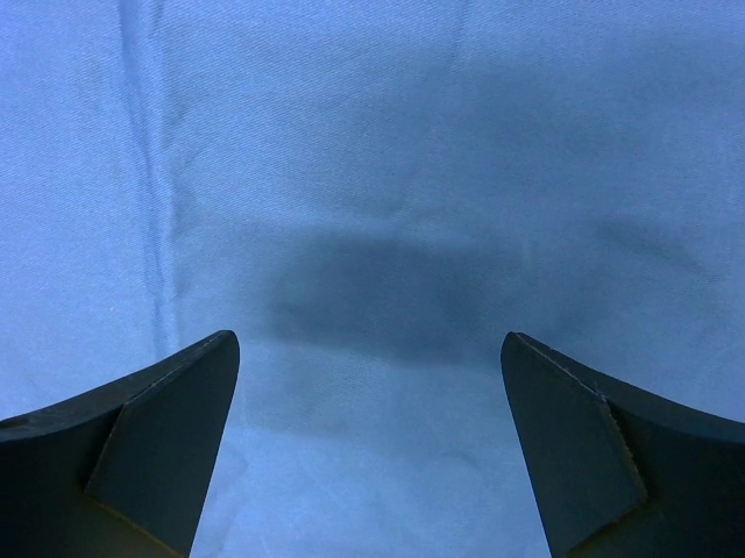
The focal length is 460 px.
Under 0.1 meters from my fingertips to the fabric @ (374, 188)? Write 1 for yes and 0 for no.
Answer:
1
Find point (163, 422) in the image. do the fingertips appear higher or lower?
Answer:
higher
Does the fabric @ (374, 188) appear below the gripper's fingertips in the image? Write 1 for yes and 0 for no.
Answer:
0
